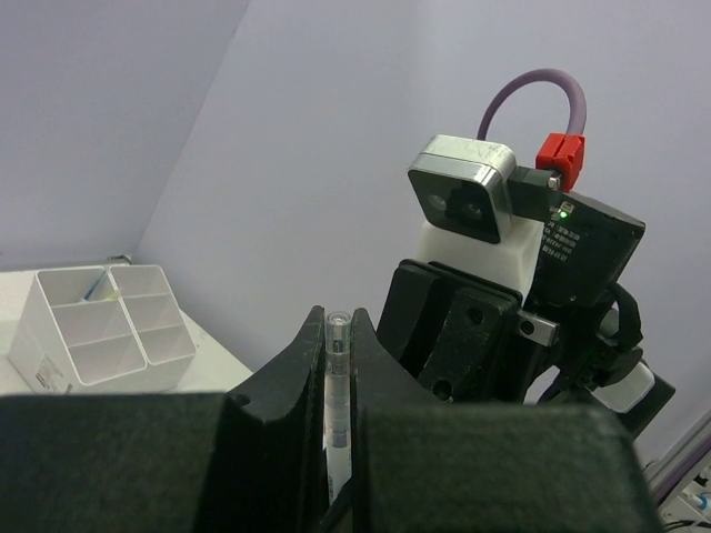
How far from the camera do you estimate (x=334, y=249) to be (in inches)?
31.79

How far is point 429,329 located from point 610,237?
112 millimetres

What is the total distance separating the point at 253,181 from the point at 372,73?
11.99 inches

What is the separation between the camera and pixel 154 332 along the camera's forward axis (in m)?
0.627

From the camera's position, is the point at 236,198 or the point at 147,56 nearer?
the point at 147,56

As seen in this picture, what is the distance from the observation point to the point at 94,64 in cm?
65.8

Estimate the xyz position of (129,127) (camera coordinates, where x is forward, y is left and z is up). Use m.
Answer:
(0.772, 0.419, 0.257)

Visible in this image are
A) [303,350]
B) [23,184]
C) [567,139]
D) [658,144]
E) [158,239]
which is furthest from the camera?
[158,239]

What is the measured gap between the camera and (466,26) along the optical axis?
2.294 ft

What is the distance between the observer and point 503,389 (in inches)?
7.78

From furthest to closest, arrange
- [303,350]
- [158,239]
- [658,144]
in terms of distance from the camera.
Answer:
[158,239], [658,144], [303,350]

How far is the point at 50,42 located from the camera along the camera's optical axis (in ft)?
1.942

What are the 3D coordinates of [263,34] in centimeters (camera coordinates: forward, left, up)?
(82.4, 18.9, 45.1)

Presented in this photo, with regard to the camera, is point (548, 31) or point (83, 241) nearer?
point (548, 31)

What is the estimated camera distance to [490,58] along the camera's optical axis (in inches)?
27.22

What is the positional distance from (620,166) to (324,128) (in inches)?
19.39

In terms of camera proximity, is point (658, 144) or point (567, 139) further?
point (658, 144)

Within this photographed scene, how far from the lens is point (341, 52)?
2.541 feet

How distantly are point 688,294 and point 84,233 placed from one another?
40.94 inches

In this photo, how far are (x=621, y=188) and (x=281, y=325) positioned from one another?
2.074 feet

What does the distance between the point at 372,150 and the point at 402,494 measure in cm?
77.3

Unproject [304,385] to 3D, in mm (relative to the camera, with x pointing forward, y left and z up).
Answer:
(86, 11, -23)

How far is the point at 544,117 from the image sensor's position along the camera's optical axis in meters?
0.666
